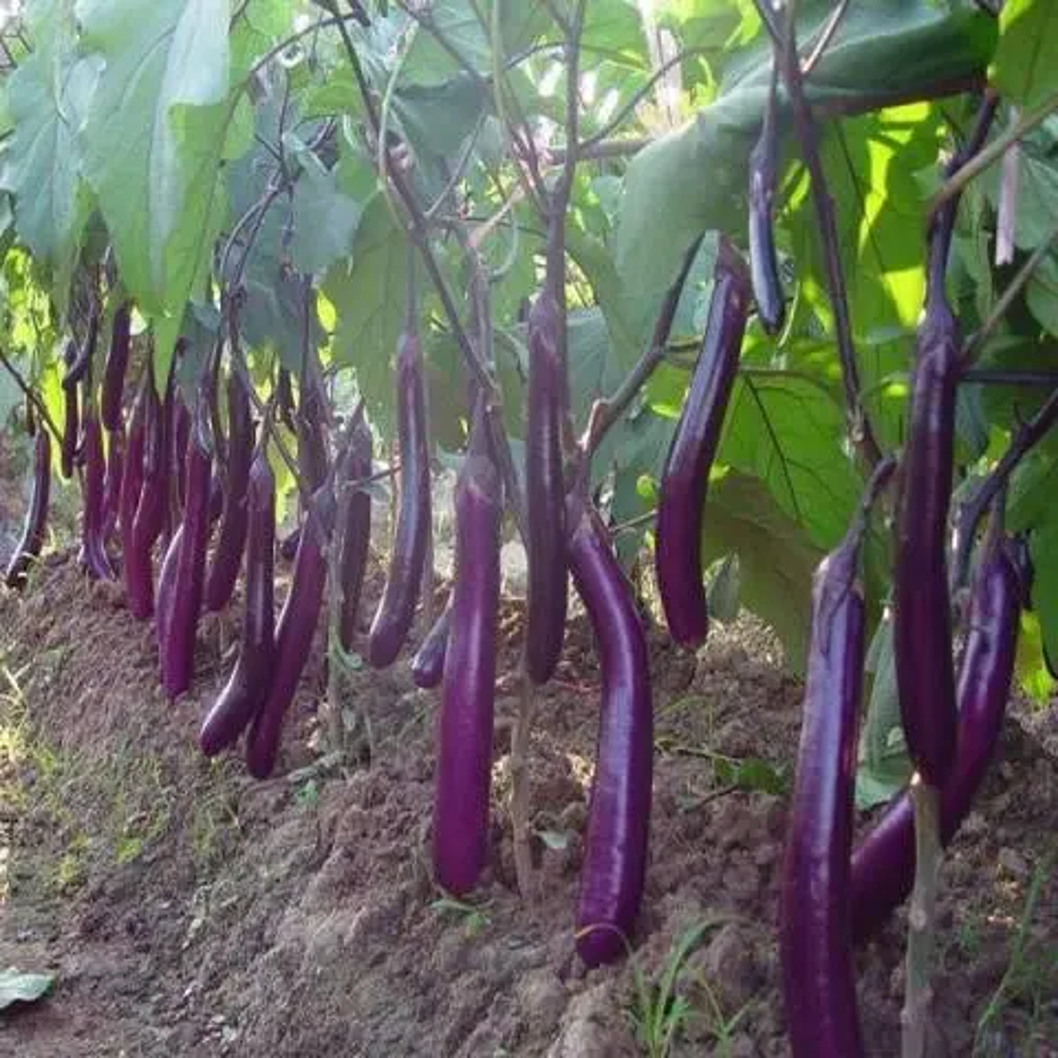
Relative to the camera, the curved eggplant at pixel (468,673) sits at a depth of 1.4 m.
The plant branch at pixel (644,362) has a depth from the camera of 1.4 m.
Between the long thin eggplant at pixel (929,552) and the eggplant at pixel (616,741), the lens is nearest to the long thin eggplant.
